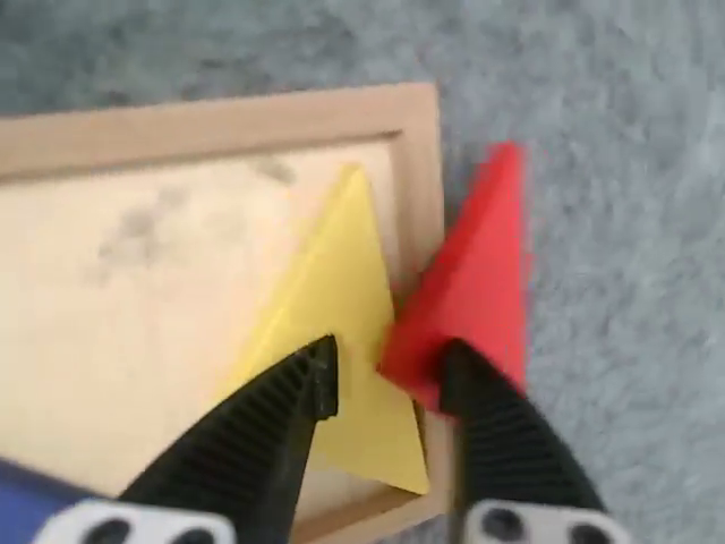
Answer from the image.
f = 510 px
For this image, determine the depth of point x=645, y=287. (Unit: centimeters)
I'd estimate 17.7 cm.
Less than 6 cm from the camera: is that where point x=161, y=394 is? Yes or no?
No.
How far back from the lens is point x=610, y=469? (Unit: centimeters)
Estimated at 19.2 cm.
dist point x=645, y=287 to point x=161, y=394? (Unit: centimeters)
approx 15.6 cm
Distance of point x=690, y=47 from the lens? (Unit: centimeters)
16.1 cm from the camera.
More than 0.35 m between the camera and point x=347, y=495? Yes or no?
No.
